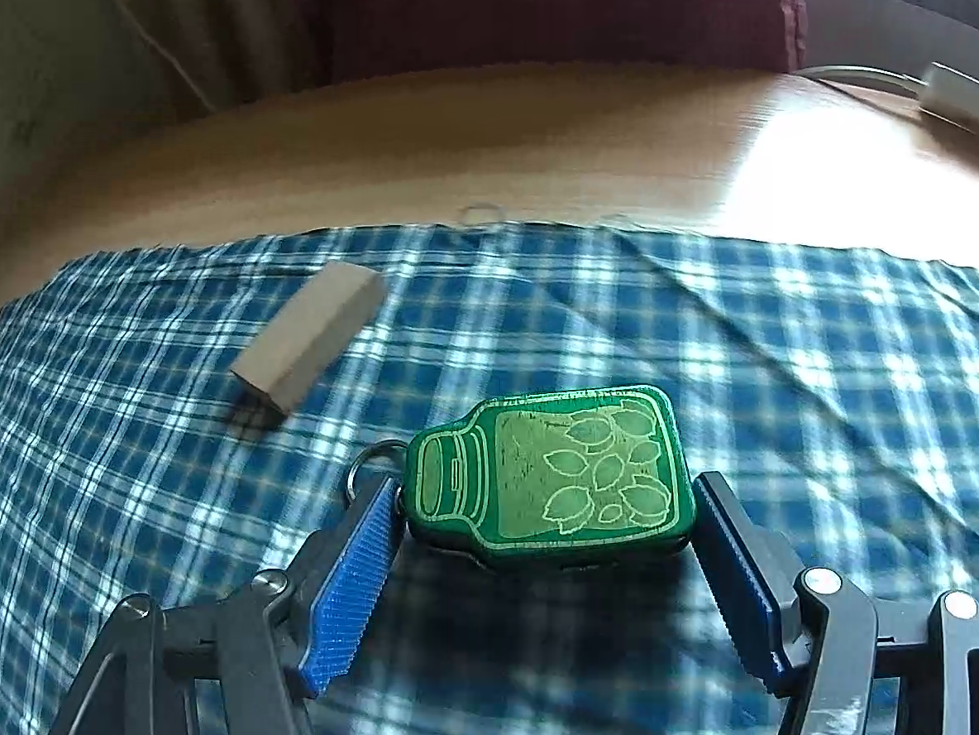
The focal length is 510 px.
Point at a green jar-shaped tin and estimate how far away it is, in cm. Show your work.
Position in the image: (576, 476)
Endpoints: (401, 490), (686, 465)
Span in pixels = sqrt((686 - 401)^2 + (490 - 465)^2) = 286 px
Physical span: about 6.4 cm
Depth = focal length * physical span / span in pixels = 510 * 6.4 / 286 = 11.4 cm
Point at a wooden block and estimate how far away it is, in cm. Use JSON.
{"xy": [312, 335], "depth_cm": 16.1}
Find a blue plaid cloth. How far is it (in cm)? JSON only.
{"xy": [878, 385], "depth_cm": 13.8}
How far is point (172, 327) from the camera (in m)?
0.19
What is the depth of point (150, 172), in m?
0.33
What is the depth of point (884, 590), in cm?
9.8
